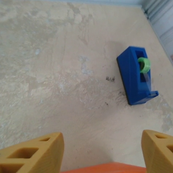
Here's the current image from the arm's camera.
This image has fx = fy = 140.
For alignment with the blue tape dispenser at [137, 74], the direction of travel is right.
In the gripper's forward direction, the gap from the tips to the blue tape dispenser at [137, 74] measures 268 millimeters.
